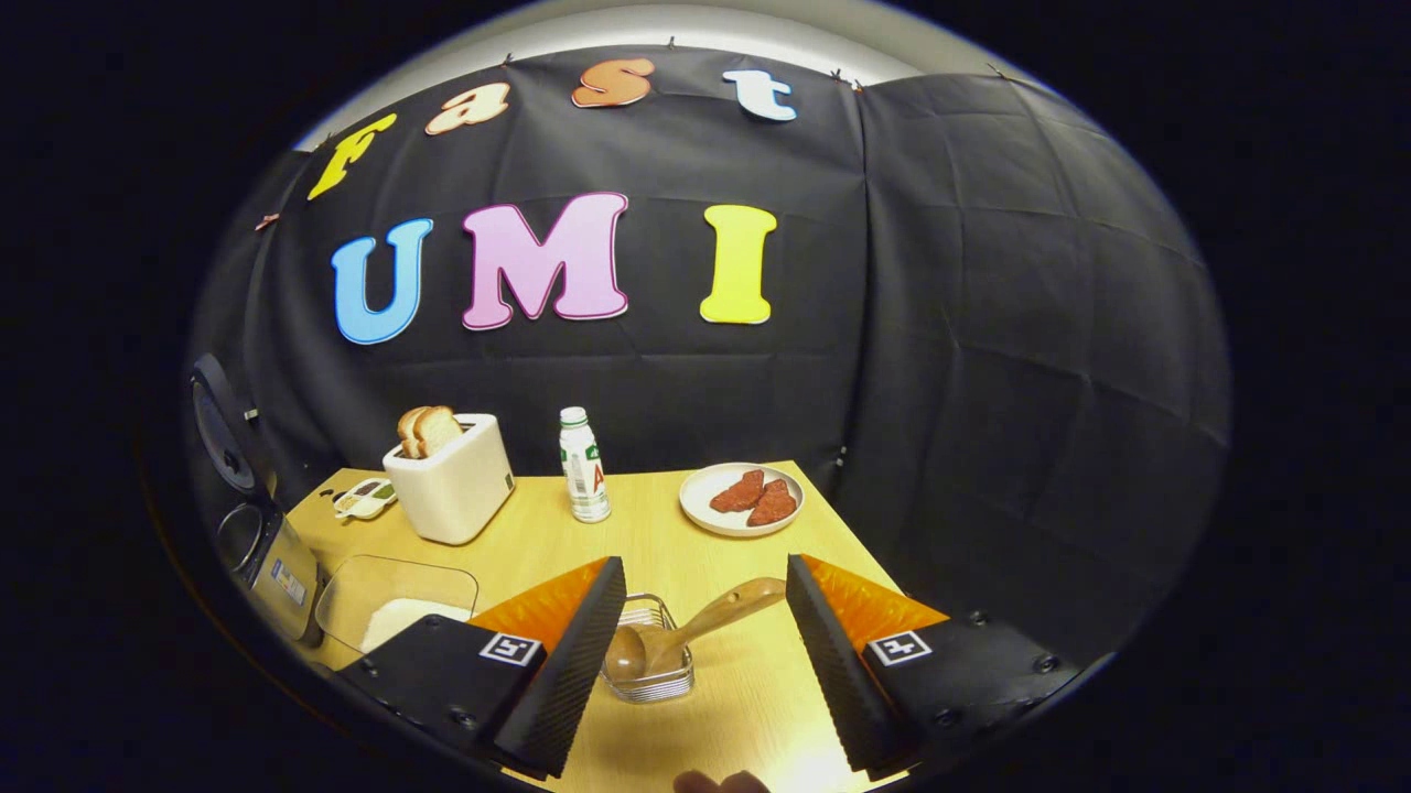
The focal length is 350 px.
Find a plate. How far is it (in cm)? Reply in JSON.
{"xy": [702, 486], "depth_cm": 64.2}
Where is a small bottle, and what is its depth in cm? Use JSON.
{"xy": [580, 458], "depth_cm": 50.6}
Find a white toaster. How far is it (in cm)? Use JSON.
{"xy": [453, 488], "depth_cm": 41.7}
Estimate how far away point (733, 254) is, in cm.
76.2
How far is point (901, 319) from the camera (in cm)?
78.6
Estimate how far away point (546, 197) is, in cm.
60.8
